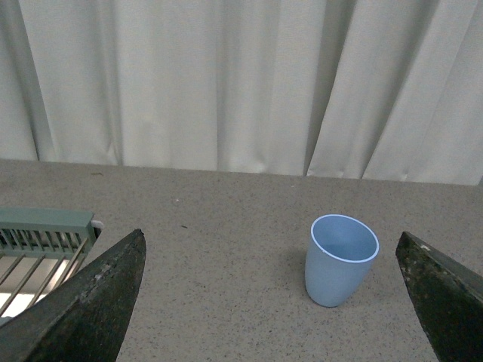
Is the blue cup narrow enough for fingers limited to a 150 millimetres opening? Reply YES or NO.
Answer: YES
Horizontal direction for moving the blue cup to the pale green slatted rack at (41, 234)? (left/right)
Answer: left
